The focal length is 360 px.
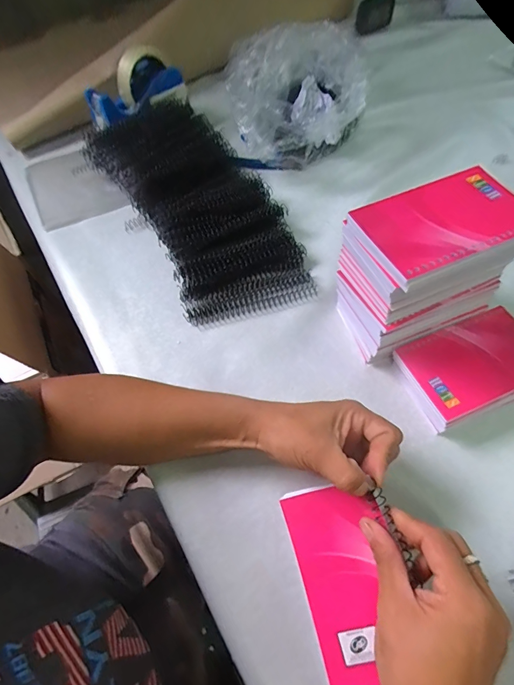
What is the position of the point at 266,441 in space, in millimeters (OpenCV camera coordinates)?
(8, 79, 288)

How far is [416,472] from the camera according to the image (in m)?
0.325

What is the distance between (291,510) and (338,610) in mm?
74

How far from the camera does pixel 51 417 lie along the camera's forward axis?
0.296 m

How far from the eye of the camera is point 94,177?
552mm

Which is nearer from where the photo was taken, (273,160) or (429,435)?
(429,435)

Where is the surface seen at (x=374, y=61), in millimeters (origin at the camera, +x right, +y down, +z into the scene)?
(230, -548, 702)

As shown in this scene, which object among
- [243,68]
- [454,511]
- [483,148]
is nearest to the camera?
[454,511]

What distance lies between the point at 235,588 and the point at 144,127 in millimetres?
557

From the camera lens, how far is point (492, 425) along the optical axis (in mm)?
344

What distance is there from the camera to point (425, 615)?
20.4 cm

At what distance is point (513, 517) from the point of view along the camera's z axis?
304 mm

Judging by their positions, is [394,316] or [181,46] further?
[181,46]

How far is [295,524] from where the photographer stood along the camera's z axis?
28.9 centimetres

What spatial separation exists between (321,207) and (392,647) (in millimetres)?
469

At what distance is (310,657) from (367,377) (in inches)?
9.28

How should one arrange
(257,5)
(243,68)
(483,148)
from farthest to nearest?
(257,5)
(483,148)
(243,68)

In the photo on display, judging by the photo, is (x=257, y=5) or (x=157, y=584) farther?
(x=257, y=5)

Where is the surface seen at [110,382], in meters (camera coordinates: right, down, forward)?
(-0.131, 0.035, 0.321)

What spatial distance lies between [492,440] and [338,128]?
450 millimetres

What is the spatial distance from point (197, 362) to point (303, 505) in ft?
0.593

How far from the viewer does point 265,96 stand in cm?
50.3

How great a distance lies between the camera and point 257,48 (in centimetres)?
48.9
